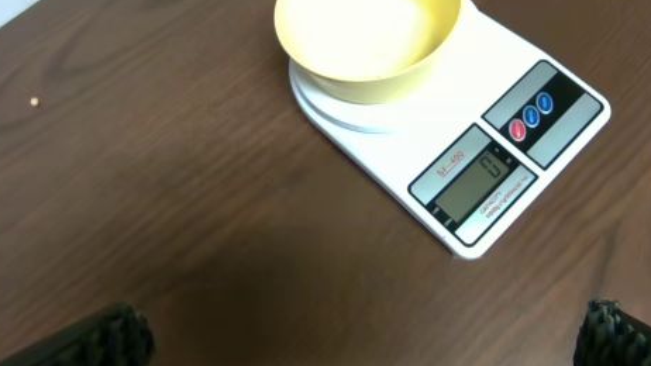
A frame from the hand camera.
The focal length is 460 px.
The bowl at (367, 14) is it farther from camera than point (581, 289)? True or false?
True

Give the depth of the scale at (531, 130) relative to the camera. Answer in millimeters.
293 mm

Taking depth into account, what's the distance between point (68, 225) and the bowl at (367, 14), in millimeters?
267 mm

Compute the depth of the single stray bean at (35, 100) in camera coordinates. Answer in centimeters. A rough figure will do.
41 cm

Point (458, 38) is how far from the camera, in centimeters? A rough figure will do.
31 cm

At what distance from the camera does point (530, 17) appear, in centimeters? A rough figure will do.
35 cm

